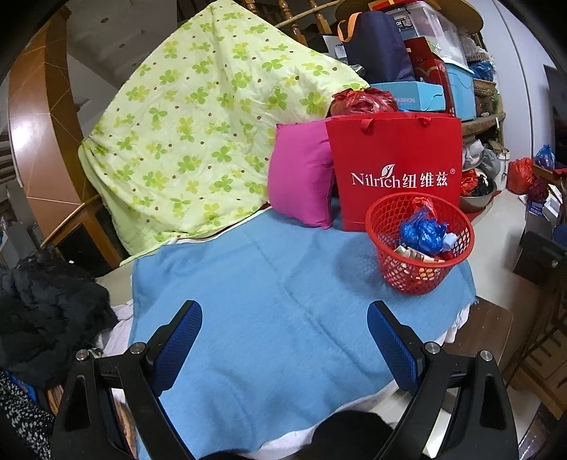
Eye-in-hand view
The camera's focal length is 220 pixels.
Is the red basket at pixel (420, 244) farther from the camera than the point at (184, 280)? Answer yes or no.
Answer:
No
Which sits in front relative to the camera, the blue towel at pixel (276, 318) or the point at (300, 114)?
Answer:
The blue towel at pixel (276, 318) is in front.
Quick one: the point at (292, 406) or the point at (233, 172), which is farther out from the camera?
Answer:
The point at (233, 172), by depth.
